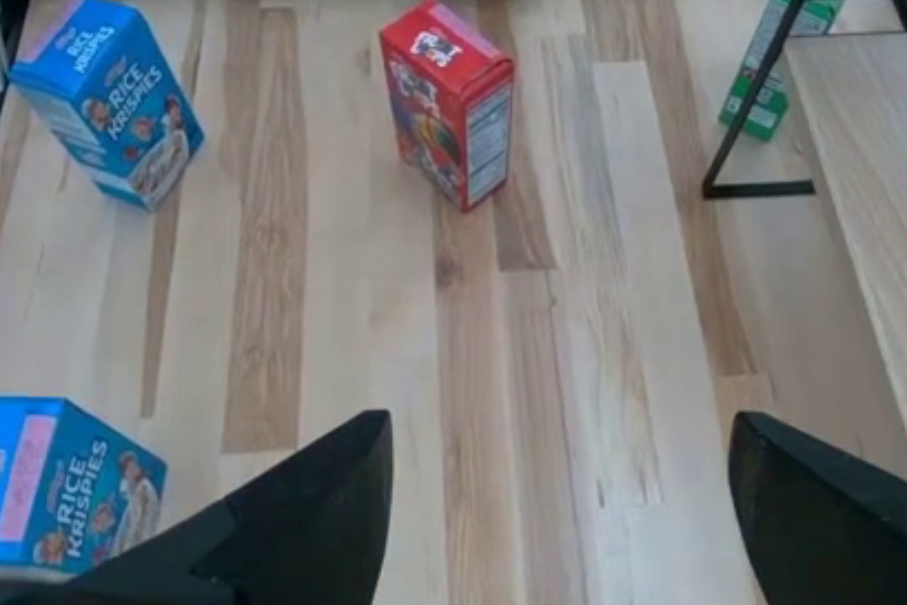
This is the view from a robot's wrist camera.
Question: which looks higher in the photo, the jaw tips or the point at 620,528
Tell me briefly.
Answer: The jaw tips are higher in the photo.

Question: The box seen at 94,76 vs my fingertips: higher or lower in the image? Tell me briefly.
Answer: In the image, the box seen at 94,76 appears higher than the fingertips.

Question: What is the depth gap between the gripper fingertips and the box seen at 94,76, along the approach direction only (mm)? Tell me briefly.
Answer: 336 mm from the fingertips.

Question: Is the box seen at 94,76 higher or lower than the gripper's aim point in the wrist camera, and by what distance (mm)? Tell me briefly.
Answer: Estimate: 44 mm up.

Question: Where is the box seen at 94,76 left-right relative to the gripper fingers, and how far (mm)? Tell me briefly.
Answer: It comes to 244 mm left.

